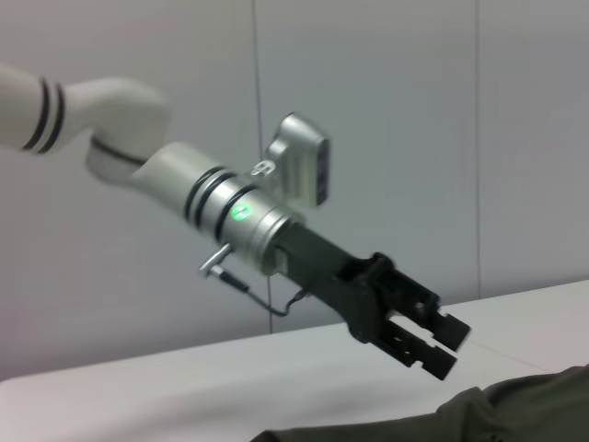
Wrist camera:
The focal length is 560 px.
Question: Depth to pixel [564, 37], please. Give it in millimeters. Just the number.
Answer: 1016

Question: Distance of pixel [338, 424] from the lens, in millimeters? Just the number.
Answer: 514

Question: Say which is nearer to the lens: pixel [331, 88] or pixel [138, 427].
Answer: pixel [138, 427]

Question: Which has the larger depth value, pixel [537, 83] or pixel [257, 251]?
Answer: pixel [537, 83]

Question: Find the distance between pixel [138, 427] and pixel [257, 251]. Give it in millimeters. Just the number.
Answer: 227

Question: Quick one: depth of pixel [541, 214], in millimeters? Just the number.
Answer: 1043

Question: Between pixel [338, 424] and pixel [537, 83], how far is it, in millimeters? Just the number.
Answer: 765

